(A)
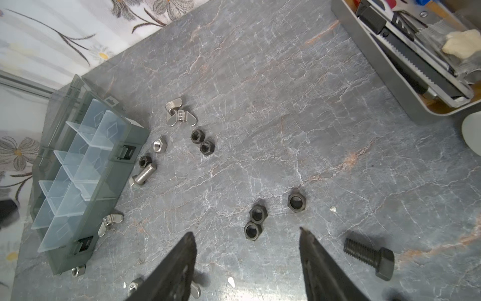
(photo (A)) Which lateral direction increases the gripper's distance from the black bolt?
left
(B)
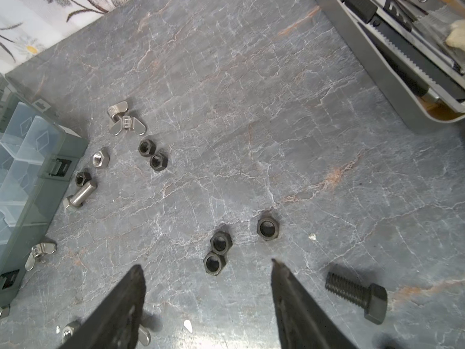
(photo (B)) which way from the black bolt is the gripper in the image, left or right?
left
